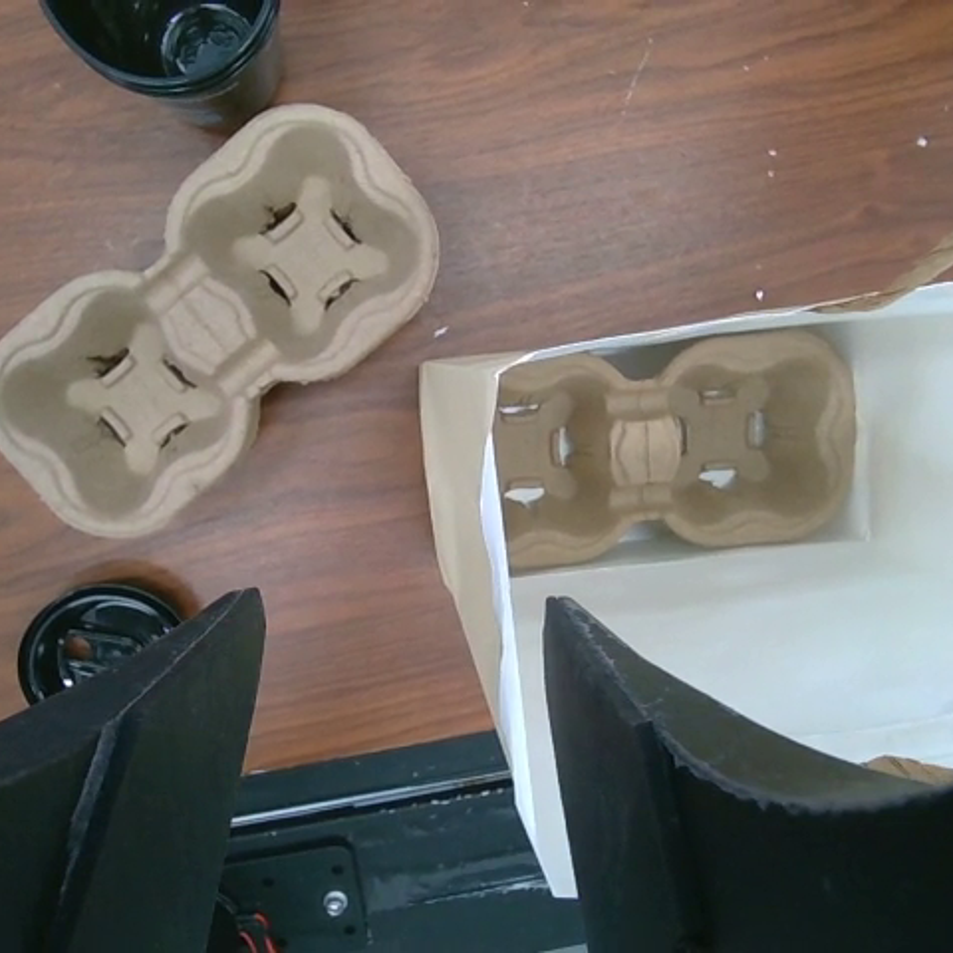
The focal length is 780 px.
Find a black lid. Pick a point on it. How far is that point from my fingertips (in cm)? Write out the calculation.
Where the fingertips would meet: at (400, 611), depth ~ 14.8 cm
Black lid: at (94, 626), depth ~ 40.8 cm
Ahead = object depth - fingertip depth = 40.8 - 14.8 = 26.0 cm
Right of the fingertips ~ -17.7 cm
Down from the fingertips ~ 5.2 cm
Total distance = sqrt(ahead**2 + right**2 + down**2) = sqrt(26.0**2 + (-17.7)**2 + 5.2**2) = 31.9 cm
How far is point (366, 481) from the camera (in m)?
0.419
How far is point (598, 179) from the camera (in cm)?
40.2
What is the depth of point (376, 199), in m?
0.336
